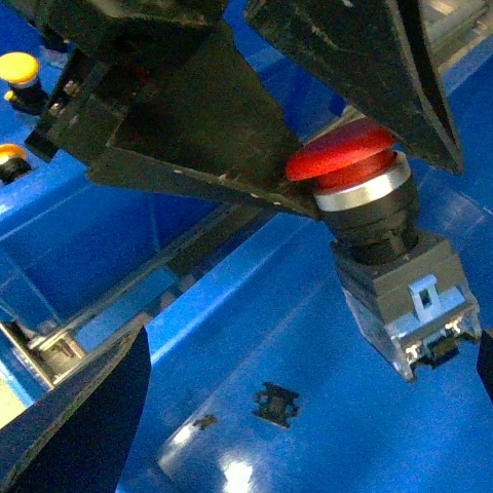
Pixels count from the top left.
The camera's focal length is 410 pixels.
How far sideways must you move the gripper to be aligned with the red button located at (382, 236)? Round it. Say it as you would aloud. right: two centimetres
How far should I advance the hand so its fingertips are level with the red button located at (382, 236)? Round it. Say it as you would aloud. three centimetres
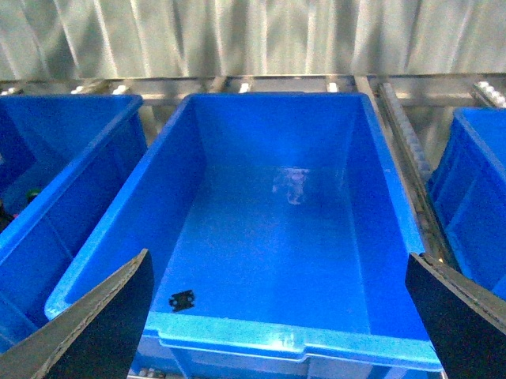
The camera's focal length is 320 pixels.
How far sideways must you move the gripper to be aligned with the box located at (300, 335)? Round it. Say it as you would aloud. right: three centimetres
How far should I advance the hand so its fingertips are level with the box? Round it. Say it as you would aloud. eight centimetres
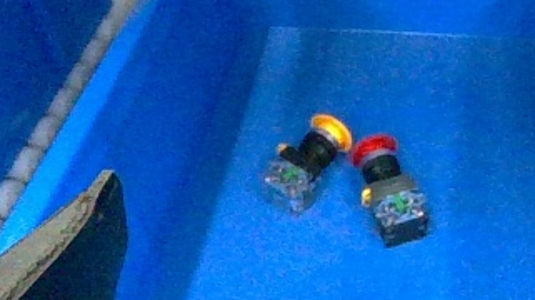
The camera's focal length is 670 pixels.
How far sideways must you move the gripper to be aligned with the yellow button located at (302, 162)? Round it. Say it as you would aloud. left: four centimetres
How far should I advance the hand so its fingertips are level with the yellow button located at (302, 162)? Round it. Say it as you would aloud. thirty-three centimetres
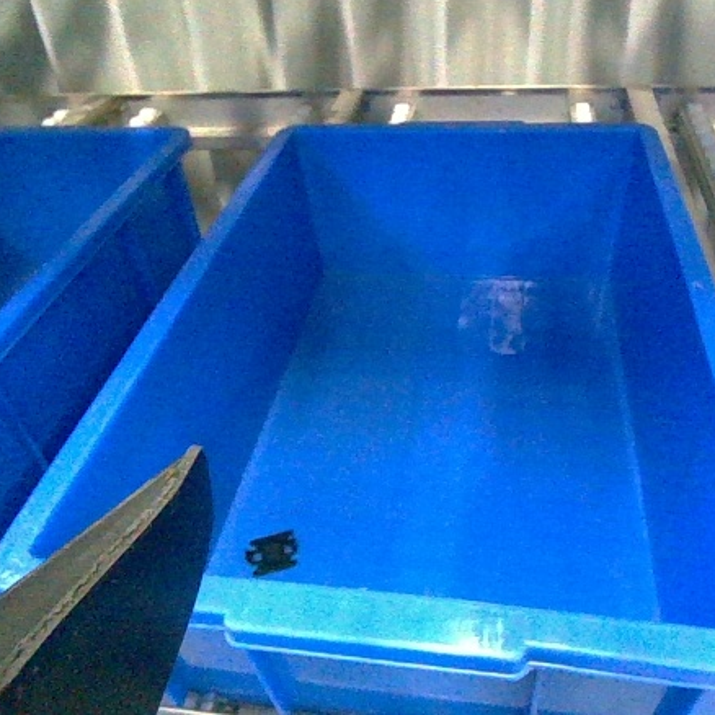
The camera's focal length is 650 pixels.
How far sideways must you move the gripper to be aligned with the box located at (549, 639)? Round it. Say it as you would aloud. right: four centimetres
How far should I advance the hand so its fingertips are level with the box located at (549, 639)? Round it. Say it as you would aloud. eight centimetres
